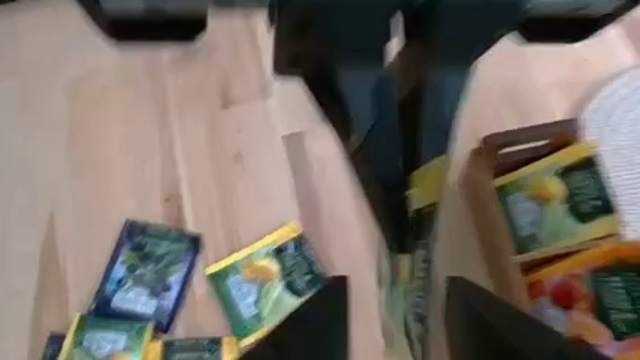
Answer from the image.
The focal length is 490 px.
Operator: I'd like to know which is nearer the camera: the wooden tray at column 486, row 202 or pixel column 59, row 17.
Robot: wooden tray at column 486, row 202
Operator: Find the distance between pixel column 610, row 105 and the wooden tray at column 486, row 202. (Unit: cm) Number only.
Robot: 15.5
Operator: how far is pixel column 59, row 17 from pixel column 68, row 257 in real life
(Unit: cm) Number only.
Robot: 24.6
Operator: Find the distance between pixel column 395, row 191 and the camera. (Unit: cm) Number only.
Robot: 14.4
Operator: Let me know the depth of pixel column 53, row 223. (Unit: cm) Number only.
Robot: 39.8
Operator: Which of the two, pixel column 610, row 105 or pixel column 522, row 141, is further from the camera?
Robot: pixel column 610, row 105
